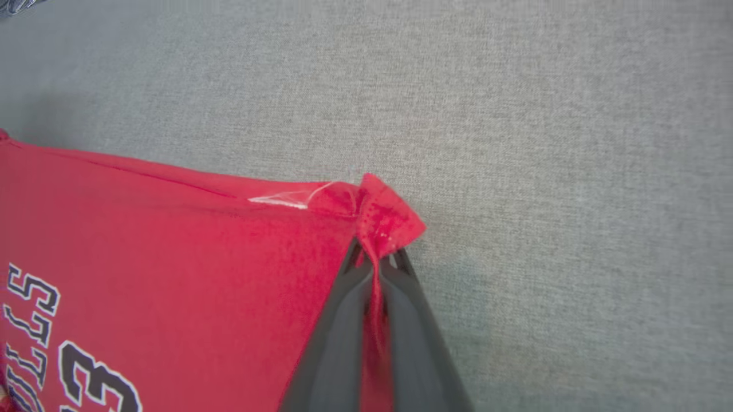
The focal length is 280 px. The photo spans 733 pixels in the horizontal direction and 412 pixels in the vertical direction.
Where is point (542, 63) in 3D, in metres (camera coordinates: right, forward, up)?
(0.089, 0.139, 0.072)

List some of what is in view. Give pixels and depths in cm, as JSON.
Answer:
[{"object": "garment", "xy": [144, 274], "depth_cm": 16.4}]

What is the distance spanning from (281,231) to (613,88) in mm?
176

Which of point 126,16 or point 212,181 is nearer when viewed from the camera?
point 212,181

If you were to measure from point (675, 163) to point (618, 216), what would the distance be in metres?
0.04

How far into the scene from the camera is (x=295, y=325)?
13.4 cm

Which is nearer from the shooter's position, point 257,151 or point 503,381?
point 503,381

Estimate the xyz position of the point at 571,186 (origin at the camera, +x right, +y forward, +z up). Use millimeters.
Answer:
(92, 123, 8)

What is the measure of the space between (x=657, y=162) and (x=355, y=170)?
13.6 centimetres

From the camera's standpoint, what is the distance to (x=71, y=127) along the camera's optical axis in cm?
22.3

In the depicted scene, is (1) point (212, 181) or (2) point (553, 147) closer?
(2) point (553, 147)

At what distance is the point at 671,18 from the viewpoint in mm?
130

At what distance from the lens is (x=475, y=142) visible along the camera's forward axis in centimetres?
13.8

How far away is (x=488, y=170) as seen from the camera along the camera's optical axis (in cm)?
13.3

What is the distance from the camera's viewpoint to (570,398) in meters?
0.11

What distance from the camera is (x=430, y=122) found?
0.477ft

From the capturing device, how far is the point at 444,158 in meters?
0.14

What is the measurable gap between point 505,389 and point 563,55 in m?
0.16
